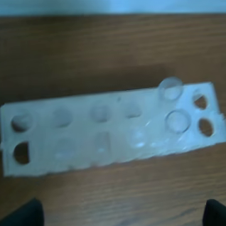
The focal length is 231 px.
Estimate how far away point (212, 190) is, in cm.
28.1
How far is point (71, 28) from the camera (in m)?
0.300
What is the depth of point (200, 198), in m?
0.276
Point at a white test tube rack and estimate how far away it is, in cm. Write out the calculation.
Pixel: (112, 135)
Endpoints: (0, 143), (219, 108)
Apparent size = sqrt((219 - 0)**2 + (143 - 108)**2) = 222 px
True size ~ 18.6 cm
Depth = focal length * true size / apparent size = 231 * 18.6 / 222 = 19.4 cm
